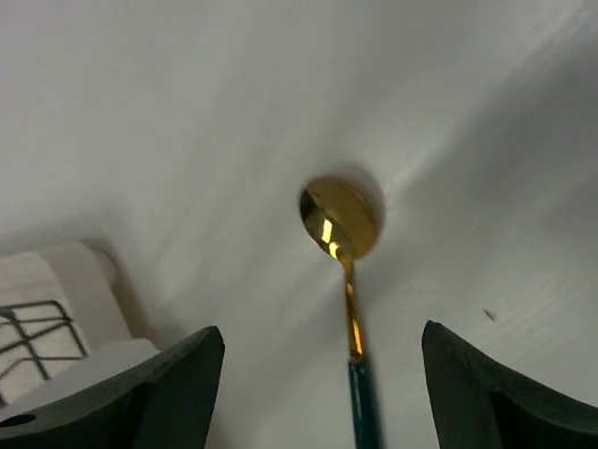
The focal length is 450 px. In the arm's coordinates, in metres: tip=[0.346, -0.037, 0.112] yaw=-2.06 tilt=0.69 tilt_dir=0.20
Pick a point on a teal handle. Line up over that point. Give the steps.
Teal handle: pixel (366, 430)
Spot straight below the gripper: (407, 259)
Gap right in the picture ≈ -0.021 m
Gap up in the picture ≈ -0.110 m
Picture right, in the arm's axes = (cos(yaw), sin(yaw)) = (cos(-2.06), sin(-2.06)) = (-0.470, -0.883)
Picture up, in the arm's axes = (-sin(yaw), cos(yaw)) = (0.883, -0.470)
Move = gap right × picture right + gap up × picture up = -0.021 × (-0.470, -0.883) + (-0.110) × (0.883, -0.470) = (-0.087, 0.070) m
Target = tip + move = (0.346, -0.037) + (-0.087, 0.070) = (0.259, 0.033) m
Distance to move = √((-0.087)² + 0.070²) = 0.112 m
Already lined up (within 0.02 m)? 0.112 ≥ 0.02, so no
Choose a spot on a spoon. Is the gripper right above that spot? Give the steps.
Spoon: pixel (339, 215)
Spot straight below the gripper: (407, 259)
Gap right in the picture ≈ -0.029 m
Gap up in the picture ≈ 0.022 m
Picture right, in the arm's axes = (cos(yaw), sin(yaw)) = (cos(-2.06), sin(-2.06)) = (-0.470, -0.883)
Picture up, in the arm's axes = (-sin(yaw), cos(yaw)) = (0.883, -0.470)
Move = gap right × picture right + gap up × picture up = -0.029 × (-0.470, -0.883) + 0.022 × (0.883, -0.470) = (0.033, 0.015) m
Target = tip + move = (0.346, -0.037) + (0.033, 0.015) = (0.379, -0.022) m
Distance to move = √(0.033² + 0.015²) = 0.036 m
Lined up (within 0.02 m)? 0.036 ≥ 0.02, so no
